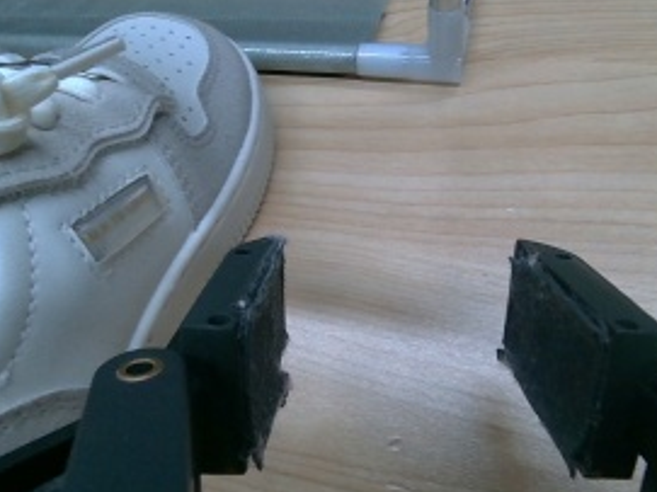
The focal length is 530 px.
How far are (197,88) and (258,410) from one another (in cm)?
10.8

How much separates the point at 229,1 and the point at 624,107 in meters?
0.159

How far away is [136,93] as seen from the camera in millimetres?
145

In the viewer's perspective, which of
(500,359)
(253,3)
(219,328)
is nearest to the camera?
(219,328)

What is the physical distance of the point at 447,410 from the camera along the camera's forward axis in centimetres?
11.8

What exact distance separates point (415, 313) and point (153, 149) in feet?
0.261

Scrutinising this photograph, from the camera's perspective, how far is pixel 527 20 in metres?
0.191

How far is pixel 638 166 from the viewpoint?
147 millimetres

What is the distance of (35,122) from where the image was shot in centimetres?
12.7

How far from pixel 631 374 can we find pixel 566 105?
0.119 meters

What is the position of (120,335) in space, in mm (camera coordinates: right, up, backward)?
(-45, -20, -117)

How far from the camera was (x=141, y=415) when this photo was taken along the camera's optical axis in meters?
0.060

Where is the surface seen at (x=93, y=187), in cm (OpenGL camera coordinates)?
(-5.5, 1.4, -12.7)

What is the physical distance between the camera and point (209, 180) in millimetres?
149

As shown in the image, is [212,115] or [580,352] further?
[212,115]

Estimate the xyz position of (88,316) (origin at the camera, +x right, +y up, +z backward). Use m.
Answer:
(-0.054, -0.016, -0.121)

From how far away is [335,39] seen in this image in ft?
0.648

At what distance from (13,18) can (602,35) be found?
0.802ft

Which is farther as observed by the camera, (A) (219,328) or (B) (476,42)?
(B) (476,42)

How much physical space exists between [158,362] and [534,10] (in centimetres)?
18.8

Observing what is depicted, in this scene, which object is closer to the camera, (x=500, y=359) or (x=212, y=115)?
(x=500, y=359)

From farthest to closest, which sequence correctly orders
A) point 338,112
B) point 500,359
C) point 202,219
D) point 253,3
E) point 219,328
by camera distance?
point 253,3
point 338,112
point 202,219
point 500,359
point 219,328

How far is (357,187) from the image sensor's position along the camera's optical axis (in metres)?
0.159
